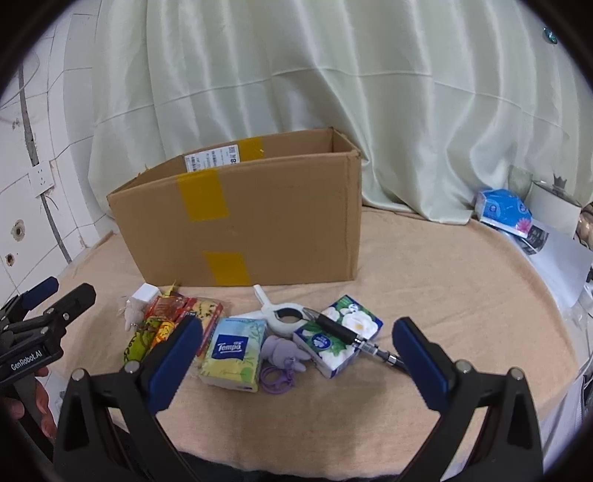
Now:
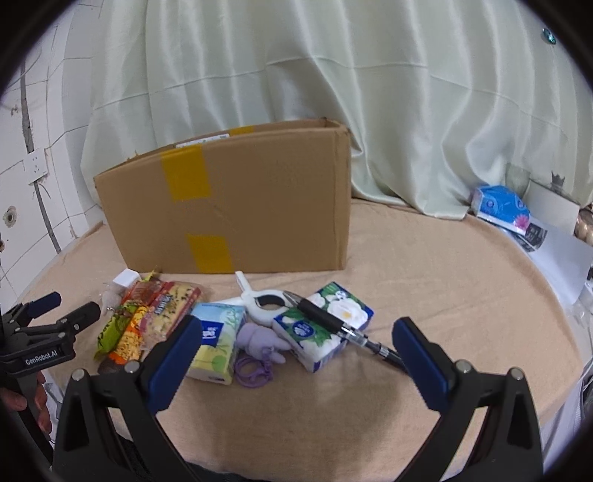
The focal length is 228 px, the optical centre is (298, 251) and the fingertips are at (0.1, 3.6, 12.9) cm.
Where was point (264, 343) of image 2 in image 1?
[286, 354]
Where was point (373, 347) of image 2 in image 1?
[383, 355]
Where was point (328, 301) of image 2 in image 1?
[342, 314]
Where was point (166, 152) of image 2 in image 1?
[181, 175]
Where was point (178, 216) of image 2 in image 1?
[196, 235]
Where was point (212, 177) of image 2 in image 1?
[229, 199]
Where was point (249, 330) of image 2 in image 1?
[271, 342]
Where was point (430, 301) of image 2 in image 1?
[433, 309]
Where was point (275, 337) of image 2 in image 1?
[295, 348]
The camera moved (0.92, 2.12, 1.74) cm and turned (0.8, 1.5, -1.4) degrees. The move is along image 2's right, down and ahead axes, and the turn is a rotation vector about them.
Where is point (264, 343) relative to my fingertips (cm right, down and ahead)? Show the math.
In image 1: (286, 354)
Lens distortion: too large to triangulate
Estimated depth ≈ 16.6 cm
Right of the camera ≈ -2.6 cm
Down from the camera ≈ 7.2 cm
Offset = (right, down, depth) - fingertips = (-2.6, 7.2, 16.6) - (0.1, 3.6, 12.9) = (-2.7, 3.6, 3.7) cm
Between the fingers? no
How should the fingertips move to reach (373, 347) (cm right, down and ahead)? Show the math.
In image 1: (383, 355)
Lens distortion: too large to triangulate
Estimated depth ≈ 15.6 cm
Right of the camera ≈ 5.7 cm
Down from the camera ≈ 7.3 cm
Offset = (right, down, depth) - fingertips = (5.7, 7.3, 15.6) - (0.1, 3.6, 12.9) = (5.6, 3.7, 2.7) cm
Between the fingers? no
